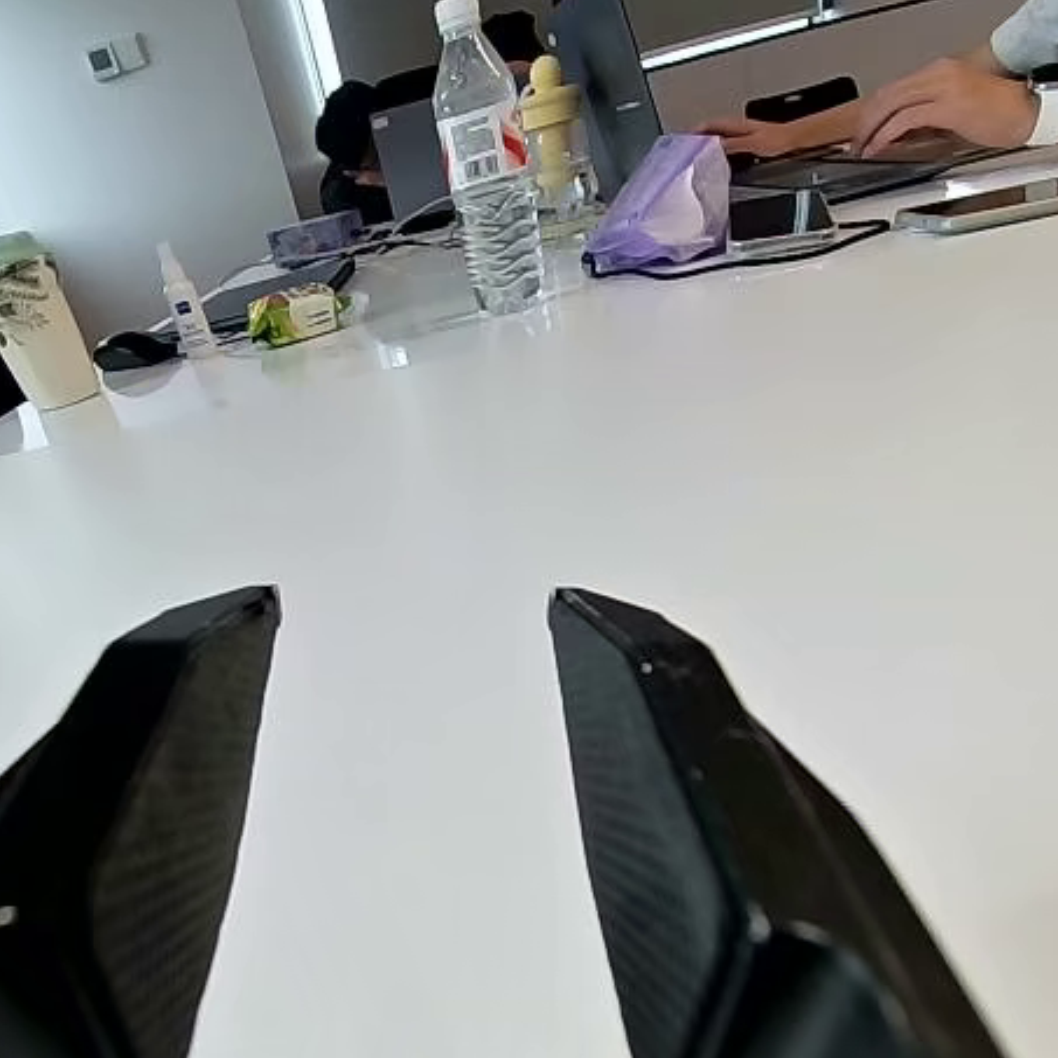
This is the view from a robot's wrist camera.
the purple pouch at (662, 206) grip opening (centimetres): 10.6
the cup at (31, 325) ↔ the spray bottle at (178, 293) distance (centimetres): 15.2
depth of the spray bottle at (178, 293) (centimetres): 73.5
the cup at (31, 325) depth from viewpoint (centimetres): 64.1
